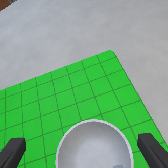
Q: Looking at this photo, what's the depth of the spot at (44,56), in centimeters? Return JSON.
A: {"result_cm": 32.3}
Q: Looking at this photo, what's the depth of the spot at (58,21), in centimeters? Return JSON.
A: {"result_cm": 38.0}
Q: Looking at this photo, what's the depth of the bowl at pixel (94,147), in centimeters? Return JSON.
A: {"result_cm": 20.3}
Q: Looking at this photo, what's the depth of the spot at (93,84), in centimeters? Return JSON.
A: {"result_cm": 25.9}
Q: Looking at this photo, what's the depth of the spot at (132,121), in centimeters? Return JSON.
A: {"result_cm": 21.4}
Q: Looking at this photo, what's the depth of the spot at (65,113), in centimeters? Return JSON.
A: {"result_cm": 24.2}
